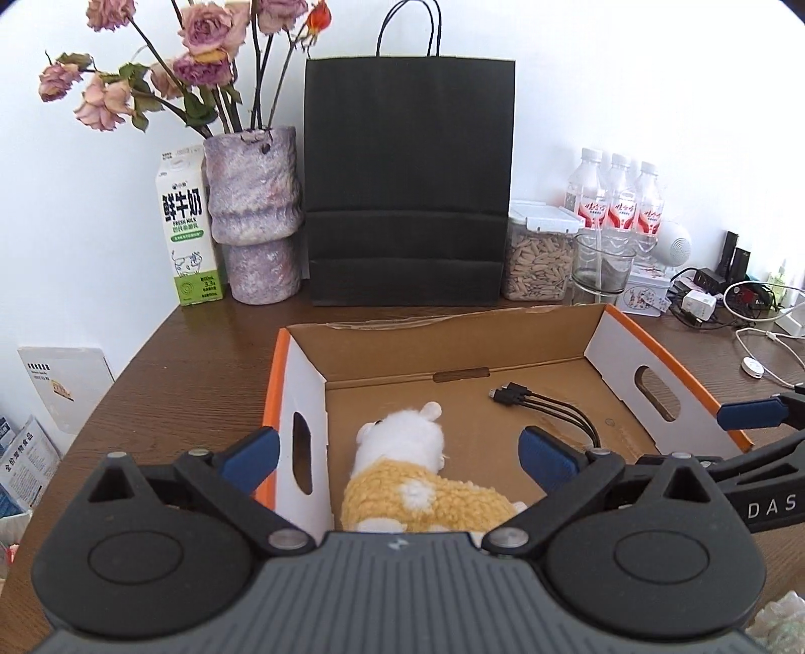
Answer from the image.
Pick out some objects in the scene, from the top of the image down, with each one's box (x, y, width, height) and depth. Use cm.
1. pink dried rose: [173, 53, 59, 34]; 26.4 cm
2. black paper bag: [305, 56, 210, 249]; 41.3 cm
3. pink dried rose: [150, 60, 33, 40]; 33.1 cm
4. purple stone vase: [204, 127, 99, 177]; 42.1 cm
5. milk carton: [156, 145, 68, 160]; 47.5 cm
6. plastic water bottle: [564, 148, 43, 81]; 48.5 cm
7. plastic water bottle: [603, 153, 34, 77]; 48.8 cm
8. plastic water bottle: [629, 161, 36, 102]; 50.5 cm
9. clear plastic food container: [503, 206, 79, 95]; 47.9 cm
10. white power adapter: [681, 290, 35, 31]; 47.2 cm
11. open cardboard box: [256, 305, 496, 236]; 34.7 cm
12. black cable: [490, 383, 111, 64]; 33.1 cm
13. plush toy: [341, 402, 184, 140]; 19.2 cm

